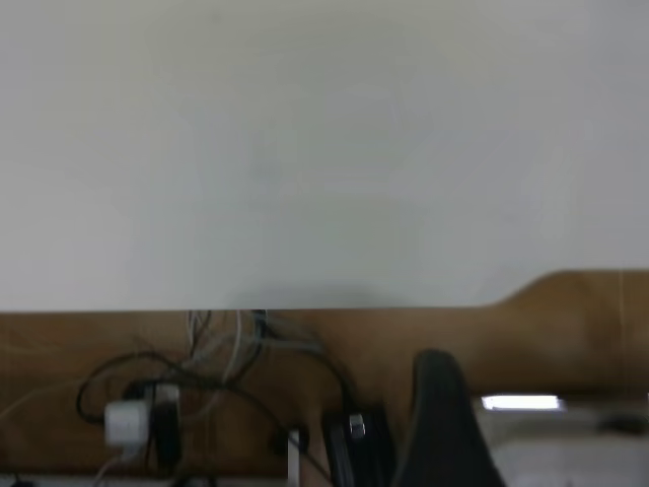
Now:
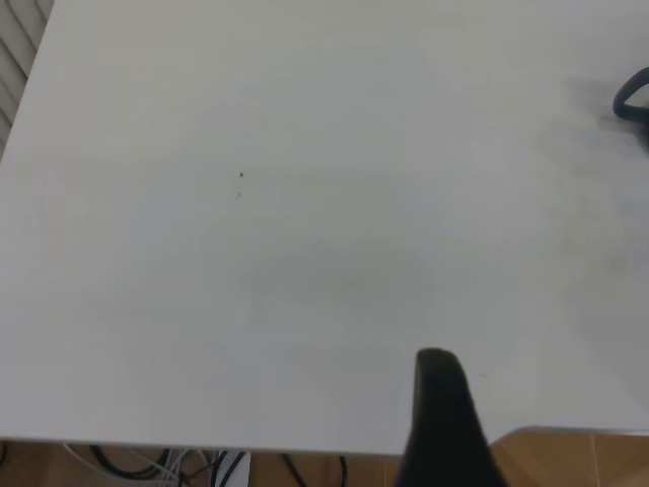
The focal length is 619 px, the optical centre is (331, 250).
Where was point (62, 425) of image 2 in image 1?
[75, 300]
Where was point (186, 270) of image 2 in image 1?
[170, 123]
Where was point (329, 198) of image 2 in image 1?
[324, 16]
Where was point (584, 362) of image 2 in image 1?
[619, 196]
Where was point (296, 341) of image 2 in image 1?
[302, 197]
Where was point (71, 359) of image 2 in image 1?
[68, 232]
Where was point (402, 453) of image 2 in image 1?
on the gripper
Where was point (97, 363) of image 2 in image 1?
[97, 235]
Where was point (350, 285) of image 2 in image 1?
[356, 127]
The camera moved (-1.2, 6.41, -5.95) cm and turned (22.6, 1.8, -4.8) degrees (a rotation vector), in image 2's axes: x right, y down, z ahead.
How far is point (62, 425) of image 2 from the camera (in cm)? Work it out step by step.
In image 1: (75, 300)
Lens distortion: small
Corrected for the turn = (75, 300) rotated by (-22.6, -1.8, 4.8) degrees = (6, 544)
Shift in y = 544 − 425 = 119 px
Pixels from centre = 544 − 250 = 294 px
Depth = (focal length × move down − pixels from centre × move ahead) / shift = (619 × 6.41 − 294 × (-5.95)) / 119 = (3967.79 − (-1749.3)) / 119 = 5717.09 / 119 = 48.0 cm
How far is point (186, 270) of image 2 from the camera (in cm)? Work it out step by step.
In image 1: (170, 123)
Lens distortion: small
Corrected for the turn = (170, 123) rotated by (-22.6, -1.8, 4.8) degrees = (151, 356)
Shift in y = 356 − 270 = 86 px
Pixels from centre = 356 − 250 = 106 px
Depth = (focal length × move down − pixels from centre × move ahead) / shift = (619 × 6.41 − 106 × (-5.95)) / 86 = (3967.79 − (-630.7)) / 86 = 4598.49 / 86 = 53.5 cm
